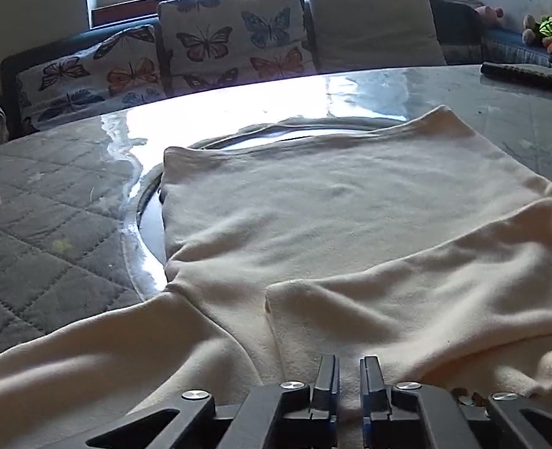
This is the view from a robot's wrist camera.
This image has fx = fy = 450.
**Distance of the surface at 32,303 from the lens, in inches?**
~9.7 in

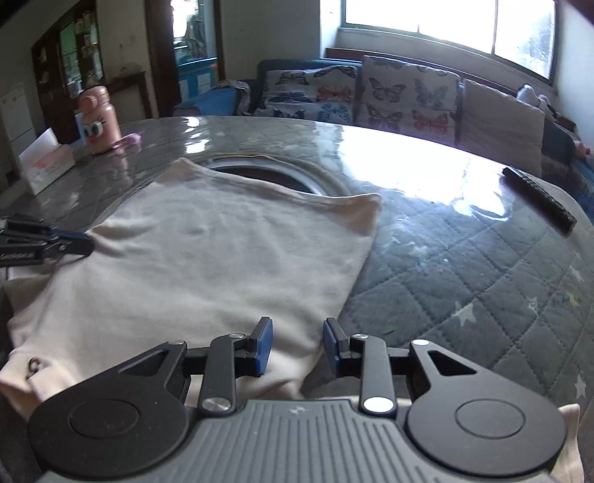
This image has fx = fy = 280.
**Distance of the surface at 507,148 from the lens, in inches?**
~47.2 in

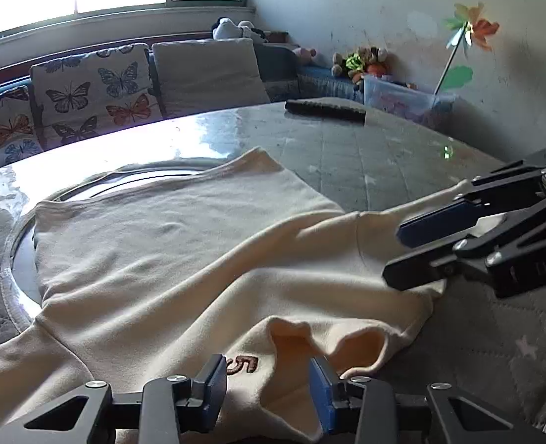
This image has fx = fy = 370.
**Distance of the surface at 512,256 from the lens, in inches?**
~5.0 in

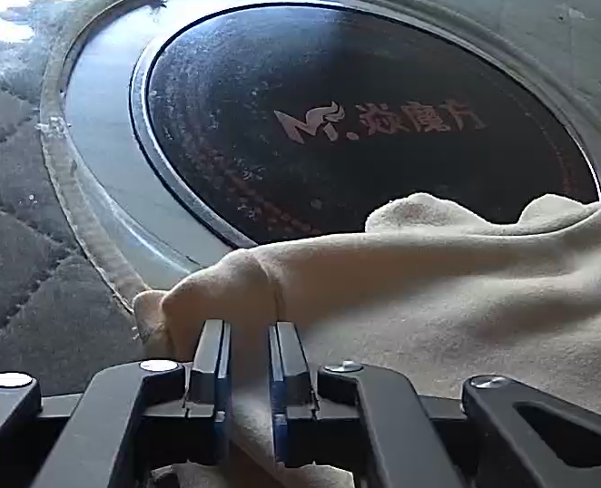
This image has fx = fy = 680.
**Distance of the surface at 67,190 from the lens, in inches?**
~9.1 in

